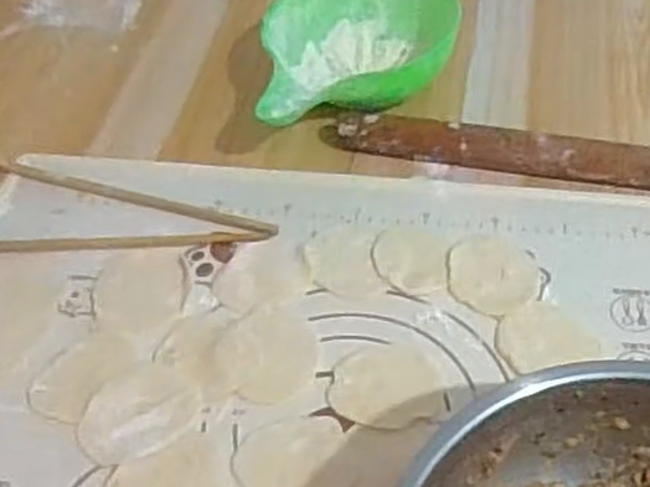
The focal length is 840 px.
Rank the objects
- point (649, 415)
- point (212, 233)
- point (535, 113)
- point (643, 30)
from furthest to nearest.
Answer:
point (643, 30) > point (535, 113) > point (212, 233) > point (649, 415)

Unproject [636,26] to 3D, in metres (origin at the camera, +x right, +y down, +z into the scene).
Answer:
(0.271, -0.189, 0.714)

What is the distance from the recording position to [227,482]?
446 mm

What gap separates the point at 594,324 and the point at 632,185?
0.125 meters

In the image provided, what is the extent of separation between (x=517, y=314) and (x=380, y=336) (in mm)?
86

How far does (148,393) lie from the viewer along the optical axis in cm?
48.6

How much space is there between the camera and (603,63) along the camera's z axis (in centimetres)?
67.8

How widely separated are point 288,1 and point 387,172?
0.161 m

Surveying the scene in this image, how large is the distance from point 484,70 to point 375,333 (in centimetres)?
28.5

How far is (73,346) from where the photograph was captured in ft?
1.695

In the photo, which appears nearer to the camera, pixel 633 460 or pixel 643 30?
pixel 633 460

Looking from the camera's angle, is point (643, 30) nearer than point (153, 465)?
No

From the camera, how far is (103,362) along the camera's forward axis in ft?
1.657

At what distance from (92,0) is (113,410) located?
1.405 ft

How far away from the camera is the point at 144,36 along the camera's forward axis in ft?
2.432

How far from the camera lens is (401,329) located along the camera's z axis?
0.506 m

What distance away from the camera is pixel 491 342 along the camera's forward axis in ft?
1.612

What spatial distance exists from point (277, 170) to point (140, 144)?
0.105 m

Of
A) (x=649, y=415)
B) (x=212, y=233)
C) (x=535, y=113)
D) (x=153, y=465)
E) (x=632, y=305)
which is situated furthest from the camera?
(x=535, y=113)

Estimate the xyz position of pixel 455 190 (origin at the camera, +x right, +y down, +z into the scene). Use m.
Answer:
(0.093, -0.038, 0.586)

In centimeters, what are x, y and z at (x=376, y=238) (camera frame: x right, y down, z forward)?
(3.5, -0.3, 55.5)

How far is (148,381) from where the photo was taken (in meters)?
0.492
